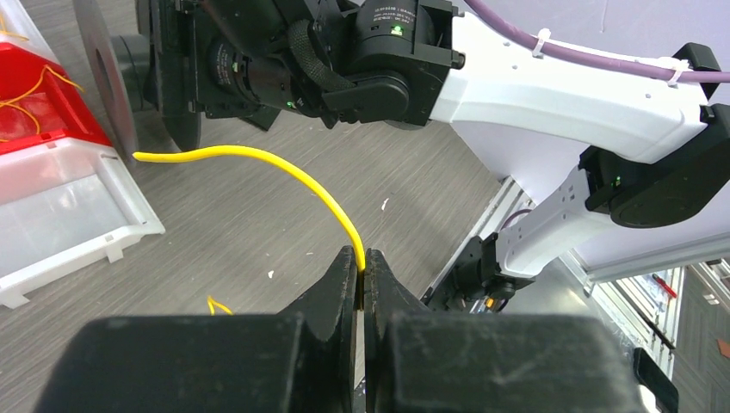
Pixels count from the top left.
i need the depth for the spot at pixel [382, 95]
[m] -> Roughly 0.235 m from the viewpoint.
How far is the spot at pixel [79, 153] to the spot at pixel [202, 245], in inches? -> 6.6 in or so.
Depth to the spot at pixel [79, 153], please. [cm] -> Estimated at 39.8 cm.
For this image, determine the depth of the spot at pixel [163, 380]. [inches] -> Looks like 1.2 in.
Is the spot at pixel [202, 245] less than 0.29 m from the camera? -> No
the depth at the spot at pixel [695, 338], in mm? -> Somewhere near 2385 mm.
